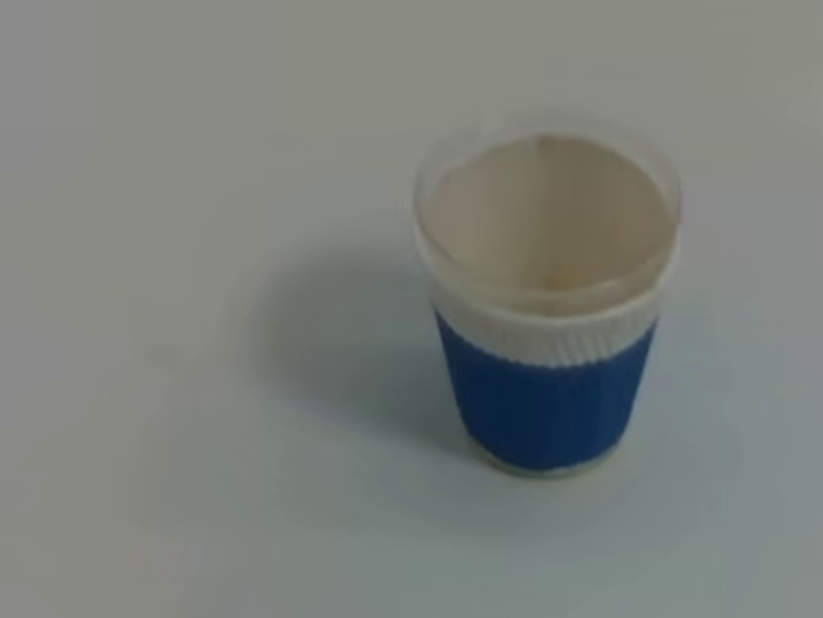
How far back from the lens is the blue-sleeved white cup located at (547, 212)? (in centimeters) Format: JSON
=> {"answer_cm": 38.1}
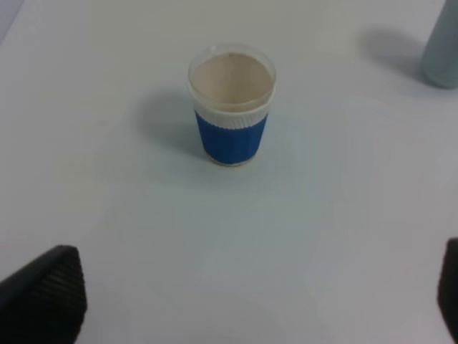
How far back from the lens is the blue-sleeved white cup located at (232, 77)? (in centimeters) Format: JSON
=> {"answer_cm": 38.2}
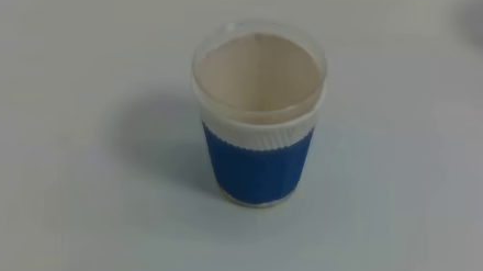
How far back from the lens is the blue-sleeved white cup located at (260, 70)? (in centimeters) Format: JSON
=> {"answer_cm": 38.2}
